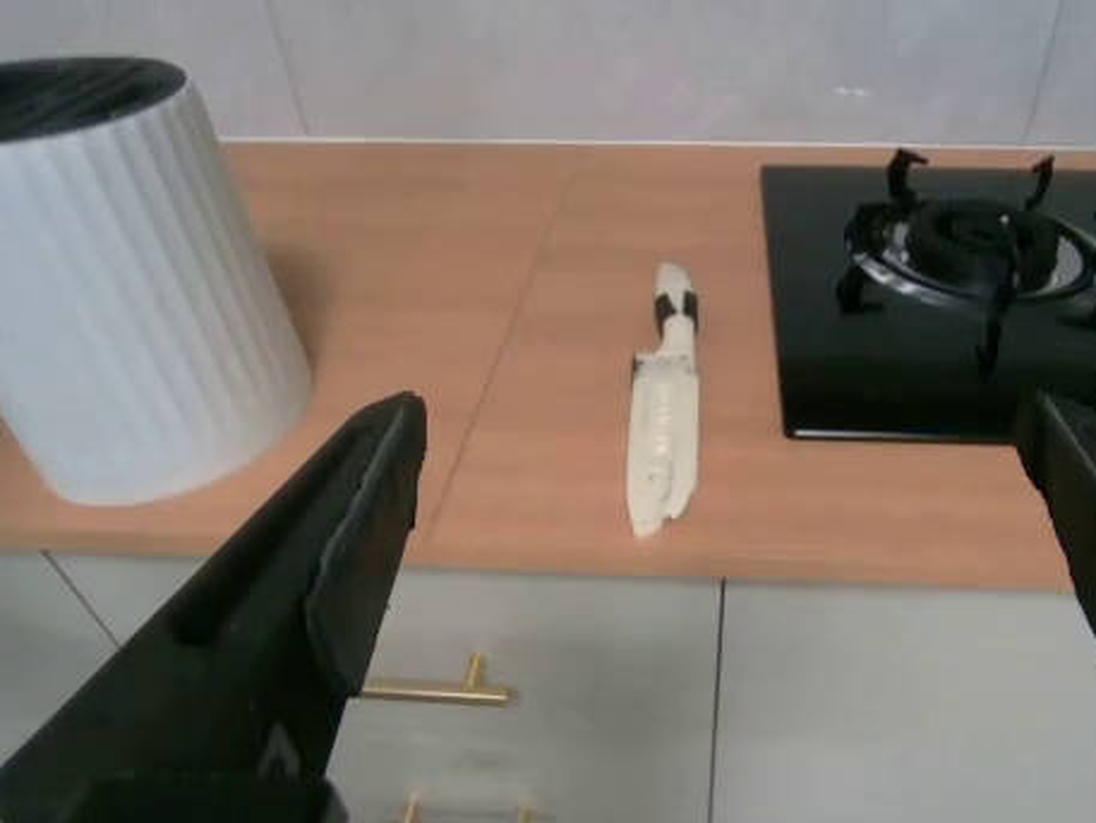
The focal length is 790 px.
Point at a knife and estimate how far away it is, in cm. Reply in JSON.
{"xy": [663, 382], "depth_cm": 47.4}
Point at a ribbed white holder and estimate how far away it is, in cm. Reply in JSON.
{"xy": [82, 250], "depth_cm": 35.8}
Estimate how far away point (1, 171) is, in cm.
32.6
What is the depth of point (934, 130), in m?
0.856
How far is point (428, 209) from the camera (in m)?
0.670
